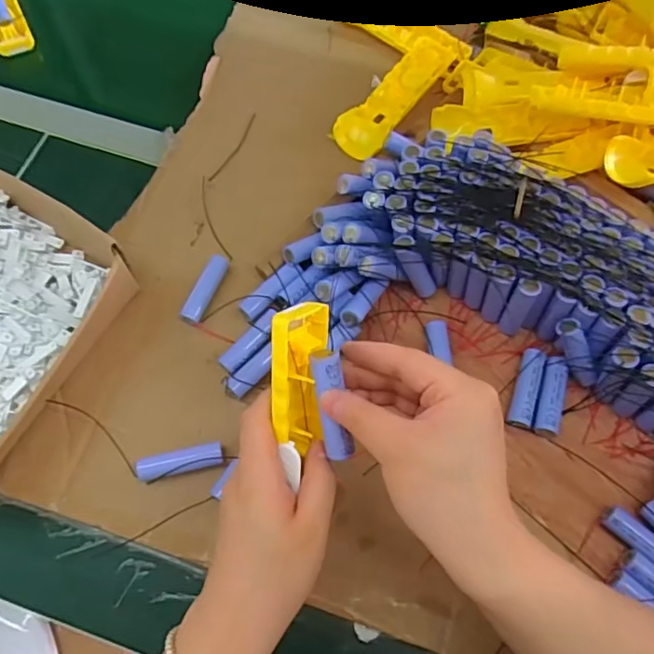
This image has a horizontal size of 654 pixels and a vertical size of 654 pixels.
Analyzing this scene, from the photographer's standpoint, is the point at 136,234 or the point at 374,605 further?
the point at 136,234

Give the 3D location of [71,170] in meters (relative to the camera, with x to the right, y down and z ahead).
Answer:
(-0.254, -0.155, 0.551)

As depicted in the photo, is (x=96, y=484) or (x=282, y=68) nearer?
(x=96, y=484)

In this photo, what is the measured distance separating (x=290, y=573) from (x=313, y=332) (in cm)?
13.9

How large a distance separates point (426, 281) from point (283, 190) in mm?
182

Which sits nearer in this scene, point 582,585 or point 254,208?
point 582,585

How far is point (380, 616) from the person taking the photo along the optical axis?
406mm

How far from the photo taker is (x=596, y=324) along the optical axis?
1.386 feet

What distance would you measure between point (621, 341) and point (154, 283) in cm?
39.2

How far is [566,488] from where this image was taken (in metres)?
0.43

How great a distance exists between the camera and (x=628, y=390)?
1.401 feet

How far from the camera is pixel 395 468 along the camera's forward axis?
0.29m

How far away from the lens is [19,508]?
437 mm

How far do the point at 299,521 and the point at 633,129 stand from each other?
467 millimetres

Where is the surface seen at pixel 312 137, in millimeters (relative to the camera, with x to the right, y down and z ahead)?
(-15, -202, 590)

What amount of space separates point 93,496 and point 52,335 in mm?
134

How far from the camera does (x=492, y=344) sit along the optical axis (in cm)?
47.9

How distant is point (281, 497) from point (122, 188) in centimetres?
37.5

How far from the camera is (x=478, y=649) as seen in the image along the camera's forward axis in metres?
0.39

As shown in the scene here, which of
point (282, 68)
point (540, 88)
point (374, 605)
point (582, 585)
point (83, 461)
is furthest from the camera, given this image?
point (282, 68)

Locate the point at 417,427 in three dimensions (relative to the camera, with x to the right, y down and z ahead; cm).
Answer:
(4.7, 5.2, 28.7)

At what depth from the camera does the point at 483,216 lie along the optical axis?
0.45 m

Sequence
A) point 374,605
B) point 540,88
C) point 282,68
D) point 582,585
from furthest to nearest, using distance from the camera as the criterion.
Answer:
1. point 282,68
2. point 540,88
3. point 374,605
4. point 582,585
